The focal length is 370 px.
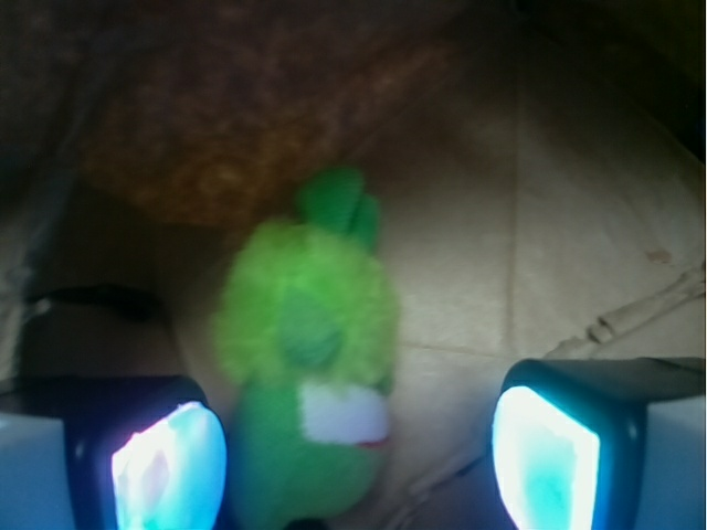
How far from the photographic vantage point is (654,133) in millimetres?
99

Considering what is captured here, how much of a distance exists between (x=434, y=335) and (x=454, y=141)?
0.060 metres

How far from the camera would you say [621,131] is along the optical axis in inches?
4.01

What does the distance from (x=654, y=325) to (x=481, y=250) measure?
0.164 ft

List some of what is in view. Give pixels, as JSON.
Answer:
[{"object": "green animal", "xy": [309, 385]}]

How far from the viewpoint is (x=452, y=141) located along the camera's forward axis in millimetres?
114

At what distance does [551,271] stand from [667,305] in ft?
0.105

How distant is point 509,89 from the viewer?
0.112 metres

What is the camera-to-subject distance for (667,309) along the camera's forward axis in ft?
0.296

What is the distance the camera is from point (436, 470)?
0.097 m

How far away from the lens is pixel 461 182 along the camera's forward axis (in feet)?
0.364

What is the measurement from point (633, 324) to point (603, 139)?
5.5 cm

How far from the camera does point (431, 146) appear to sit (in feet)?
0.377

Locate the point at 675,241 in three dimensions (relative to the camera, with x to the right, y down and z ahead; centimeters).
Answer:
(9.4, -0.8, 9.3)

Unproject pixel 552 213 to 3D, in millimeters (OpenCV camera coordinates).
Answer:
(63, -16, 103)
